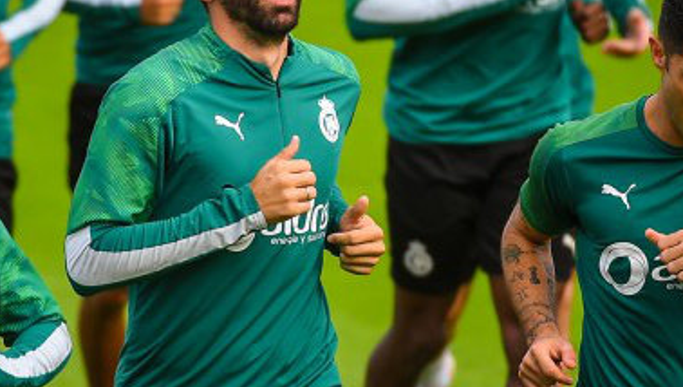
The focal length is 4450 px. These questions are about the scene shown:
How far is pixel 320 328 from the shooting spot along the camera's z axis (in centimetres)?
1328

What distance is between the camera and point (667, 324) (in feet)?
41.1

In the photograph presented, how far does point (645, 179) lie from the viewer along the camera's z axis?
12.7 m

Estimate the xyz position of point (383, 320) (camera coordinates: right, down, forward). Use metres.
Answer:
(0.22, 0.67, 23.41)

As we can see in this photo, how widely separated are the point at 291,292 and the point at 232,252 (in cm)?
34

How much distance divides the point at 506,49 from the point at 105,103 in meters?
5.06

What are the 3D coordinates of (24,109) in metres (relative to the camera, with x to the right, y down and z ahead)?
(-2.24, -0.59, 31.40)

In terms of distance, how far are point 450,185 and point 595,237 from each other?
475 cm

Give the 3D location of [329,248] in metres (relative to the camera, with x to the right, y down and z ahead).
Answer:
(-0.03, 0.16, 13.10)

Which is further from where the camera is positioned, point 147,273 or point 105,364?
point 105,364

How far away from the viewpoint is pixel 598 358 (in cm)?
1278

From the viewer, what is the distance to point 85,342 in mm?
18420

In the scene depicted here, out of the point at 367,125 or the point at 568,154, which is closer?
the point at 568,154

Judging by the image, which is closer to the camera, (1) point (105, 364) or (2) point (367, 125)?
(1) point (105, 364)

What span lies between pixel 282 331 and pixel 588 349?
890 mm

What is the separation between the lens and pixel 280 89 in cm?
1308

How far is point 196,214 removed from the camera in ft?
40.3

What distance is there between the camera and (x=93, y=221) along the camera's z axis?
40.8 ft

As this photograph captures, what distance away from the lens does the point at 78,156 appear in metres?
19.2

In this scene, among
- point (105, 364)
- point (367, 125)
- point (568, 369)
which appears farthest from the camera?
point (367, 125)

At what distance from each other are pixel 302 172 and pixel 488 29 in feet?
18.1

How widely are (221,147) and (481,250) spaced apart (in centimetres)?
470

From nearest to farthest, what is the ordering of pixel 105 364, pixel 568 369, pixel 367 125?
pixel 568 369, pixel 105 364, pixel 367 125
